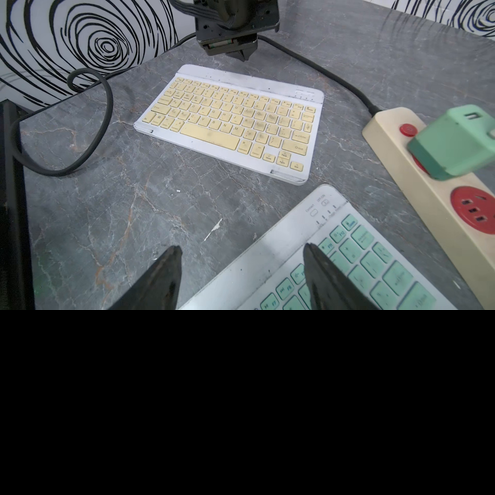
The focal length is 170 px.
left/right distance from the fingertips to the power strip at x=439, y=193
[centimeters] Lining my fingers up with the power strip at x=439, y=193 takes a sideways move of 17.2 cm to the right.
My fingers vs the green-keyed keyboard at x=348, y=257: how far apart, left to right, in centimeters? The side-to-side move that centers the gripper on the green-keyed keyboard at x=348, y=257 is 9.3 cm to the right.
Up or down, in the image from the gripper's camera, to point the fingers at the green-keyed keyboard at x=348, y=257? In the camera picture, the jaws need to travel toward the green-keyed keyboard at x=348, y=257 by going down.
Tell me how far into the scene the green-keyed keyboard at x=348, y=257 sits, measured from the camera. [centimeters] In this image, the depth of the green-keyed keyboard at x=348, y=257 is roughly 15.2 cm.
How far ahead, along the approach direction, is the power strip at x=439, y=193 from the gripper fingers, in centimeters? The forward offset of the power strip at x=439, y=193 from the gripper's fingertips along the approach axis is 6.1 cm.
